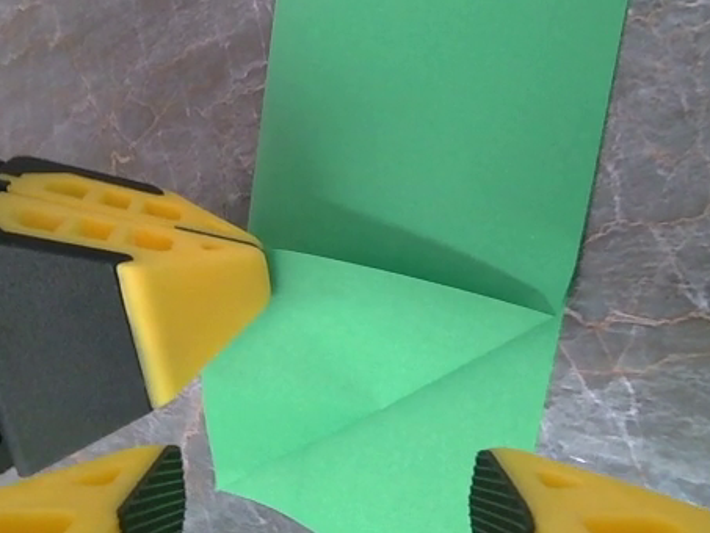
1. Am I right that point [601, 502] is closer to the camera than point [49, 102], or not? (Y/N)
Y
2. Am I right that point [144, 304] is closer to the camera than point [126, 203], or not? (Y/N)
Y
3. Am I right that point [140, 424] is closer to the camera than point [115, 367], or not? (Y/N)
N
4. Is point [447, 127] more distant from the camera than 0.08 metres? (Y/N)
Y
5. Kindly provide the distance between point [447, 127] and point [49, 102].
0.190 metres
